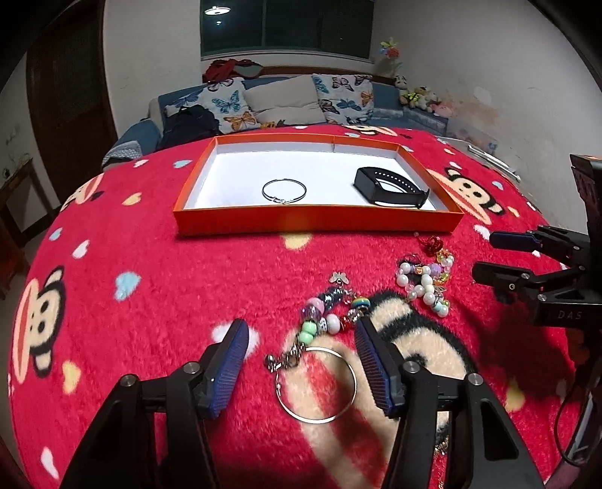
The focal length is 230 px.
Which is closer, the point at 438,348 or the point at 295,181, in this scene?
the point at 438,348

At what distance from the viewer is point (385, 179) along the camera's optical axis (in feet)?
0.94

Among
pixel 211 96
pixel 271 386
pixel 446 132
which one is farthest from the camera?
pixel 446 132

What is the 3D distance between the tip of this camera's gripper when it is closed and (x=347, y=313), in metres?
0.04

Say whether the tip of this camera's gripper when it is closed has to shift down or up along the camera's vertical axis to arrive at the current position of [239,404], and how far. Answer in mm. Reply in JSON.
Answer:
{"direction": "down", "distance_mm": 50}

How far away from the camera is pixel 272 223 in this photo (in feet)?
0.66

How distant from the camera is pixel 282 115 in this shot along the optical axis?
144.7 cm

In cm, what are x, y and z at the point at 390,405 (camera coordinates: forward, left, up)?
(6.3, -3.0, -4.8)

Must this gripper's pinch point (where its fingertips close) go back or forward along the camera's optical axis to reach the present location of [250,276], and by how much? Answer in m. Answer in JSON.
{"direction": "forward", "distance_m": 0.048}

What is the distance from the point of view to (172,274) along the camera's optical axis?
0.573 feet

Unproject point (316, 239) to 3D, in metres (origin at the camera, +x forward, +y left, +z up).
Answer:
(0.209, -0.014, 0.020)

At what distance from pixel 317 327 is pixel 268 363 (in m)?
0.04

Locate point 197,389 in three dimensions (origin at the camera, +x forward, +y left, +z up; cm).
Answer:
(6.8, 3.8, -4.6)

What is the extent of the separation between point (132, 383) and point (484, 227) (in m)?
0.39

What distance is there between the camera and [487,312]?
16.1 cm

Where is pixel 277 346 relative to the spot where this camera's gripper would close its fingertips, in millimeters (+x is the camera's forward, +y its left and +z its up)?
(12, 15, -20)

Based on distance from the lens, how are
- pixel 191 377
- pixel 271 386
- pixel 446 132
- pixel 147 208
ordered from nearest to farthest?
pixel 191 377, pixel 271 386, pixel 147 208, pixel 446 132

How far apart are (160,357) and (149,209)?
0.630 ft

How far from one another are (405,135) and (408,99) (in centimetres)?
201.9

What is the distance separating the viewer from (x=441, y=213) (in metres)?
0.21

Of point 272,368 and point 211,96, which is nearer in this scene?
point 272,368

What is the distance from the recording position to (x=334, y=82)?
1.48 m

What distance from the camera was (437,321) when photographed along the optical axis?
0.16 m

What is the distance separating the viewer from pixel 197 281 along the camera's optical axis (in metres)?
0.17

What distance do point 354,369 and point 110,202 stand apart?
0.37 metres

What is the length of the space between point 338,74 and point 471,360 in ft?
8.83

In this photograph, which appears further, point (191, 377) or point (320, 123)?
point (320, 123)
